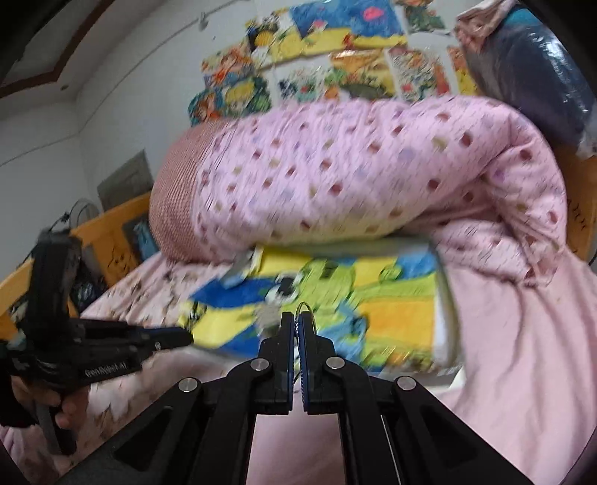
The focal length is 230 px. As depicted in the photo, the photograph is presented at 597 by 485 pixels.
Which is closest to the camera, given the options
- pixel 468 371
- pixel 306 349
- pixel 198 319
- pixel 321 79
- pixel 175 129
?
pixel 306 349

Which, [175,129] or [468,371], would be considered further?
[175,129]

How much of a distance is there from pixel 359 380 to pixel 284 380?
0.086 feet

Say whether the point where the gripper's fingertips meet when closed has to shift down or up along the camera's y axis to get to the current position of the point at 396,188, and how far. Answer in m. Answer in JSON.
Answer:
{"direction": "up", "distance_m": 0.126}

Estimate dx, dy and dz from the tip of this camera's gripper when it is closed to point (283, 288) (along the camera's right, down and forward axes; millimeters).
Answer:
(-19, 10, 237)

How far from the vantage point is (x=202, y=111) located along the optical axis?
3.167 feet

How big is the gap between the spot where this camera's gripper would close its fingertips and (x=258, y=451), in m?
0.14

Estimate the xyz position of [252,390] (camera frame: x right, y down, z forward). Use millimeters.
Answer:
(-14, 43, 66)

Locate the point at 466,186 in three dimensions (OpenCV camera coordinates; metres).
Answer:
(0.264, -0.113, 0.266)

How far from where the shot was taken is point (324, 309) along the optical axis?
0.30 metres

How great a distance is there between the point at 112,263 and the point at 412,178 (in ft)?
2.32

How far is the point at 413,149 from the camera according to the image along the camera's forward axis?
8.97 inches

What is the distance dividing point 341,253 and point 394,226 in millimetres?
112

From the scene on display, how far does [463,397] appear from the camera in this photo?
132 millimetres

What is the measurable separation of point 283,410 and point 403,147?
0.29m

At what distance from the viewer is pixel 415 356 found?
19.8 centimetres

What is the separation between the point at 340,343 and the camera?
0.20m

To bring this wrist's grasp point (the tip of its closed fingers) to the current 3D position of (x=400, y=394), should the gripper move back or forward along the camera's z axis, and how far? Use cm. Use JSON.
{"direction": "back", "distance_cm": 6.9}

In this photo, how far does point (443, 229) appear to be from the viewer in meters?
0.30

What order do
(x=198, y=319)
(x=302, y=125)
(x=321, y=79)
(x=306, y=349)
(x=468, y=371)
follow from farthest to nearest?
(x=321, y=79), (x=302, y=125), (x=198, y=319), (x=468, y=371), (x=306, y=349)

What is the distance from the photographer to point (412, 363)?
0.513ft

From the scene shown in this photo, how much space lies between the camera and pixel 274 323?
232 millimetres

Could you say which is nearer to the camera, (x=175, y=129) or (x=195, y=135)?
(x=195, y=135)

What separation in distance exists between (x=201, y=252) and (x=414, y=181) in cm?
42.7

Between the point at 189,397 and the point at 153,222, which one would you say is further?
the point at 153,222

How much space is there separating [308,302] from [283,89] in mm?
983

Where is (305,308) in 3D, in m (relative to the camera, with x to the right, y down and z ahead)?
(0.016, 0.066, 0.311)
